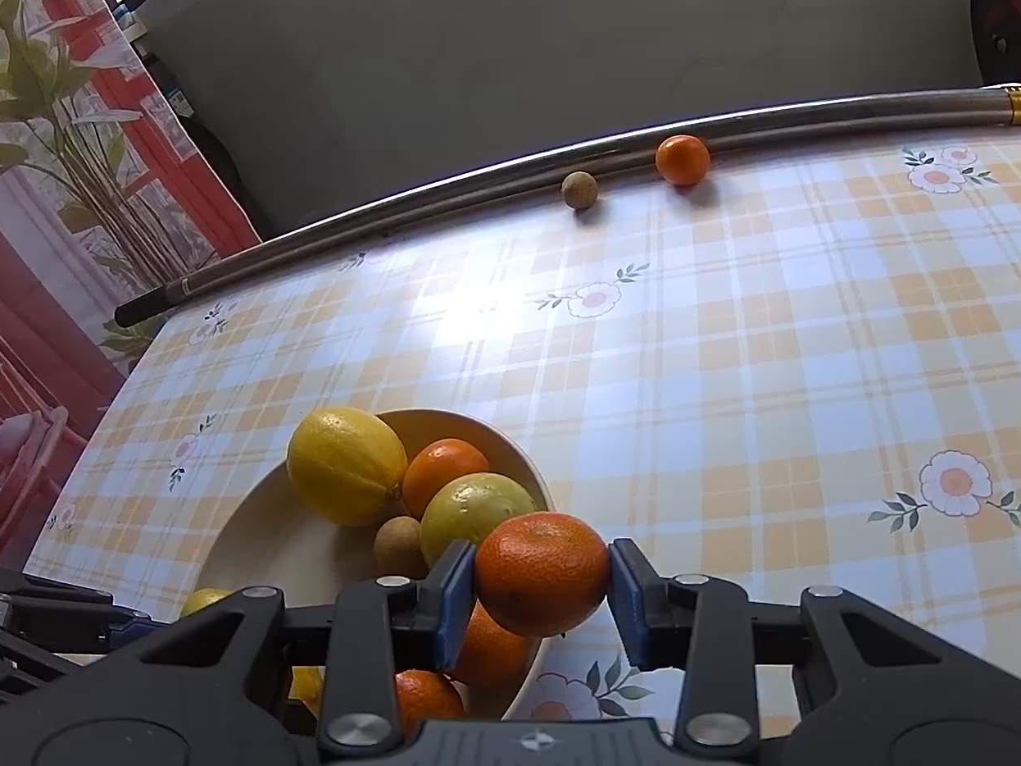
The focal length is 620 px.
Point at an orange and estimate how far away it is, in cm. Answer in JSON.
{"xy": [543, 566], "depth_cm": 13.0}
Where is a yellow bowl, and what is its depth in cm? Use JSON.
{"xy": [270, 540], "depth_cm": 29.8}
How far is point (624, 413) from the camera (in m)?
0.286
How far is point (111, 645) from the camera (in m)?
0.178
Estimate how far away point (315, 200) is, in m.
1.668
